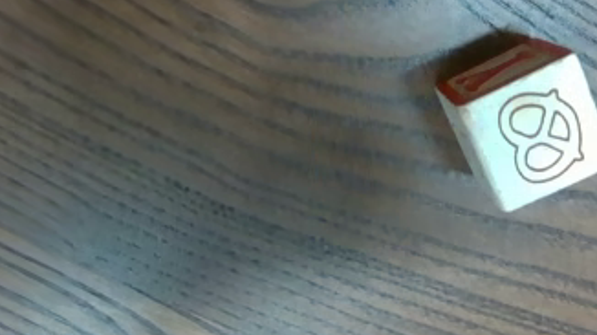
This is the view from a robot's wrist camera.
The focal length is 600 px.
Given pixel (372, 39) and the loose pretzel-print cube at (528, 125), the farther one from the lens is pixel (372, 39).
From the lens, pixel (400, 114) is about 6.7 in away.
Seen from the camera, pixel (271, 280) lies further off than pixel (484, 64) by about 1.2 in.
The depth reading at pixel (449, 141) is 6.8 in.
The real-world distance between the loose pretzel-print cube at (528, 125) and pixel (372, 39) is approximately 1.9 in.
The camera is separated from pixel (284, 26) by 6.4 in.
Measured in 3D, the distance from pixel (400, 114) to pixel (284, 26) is 1.6 in.
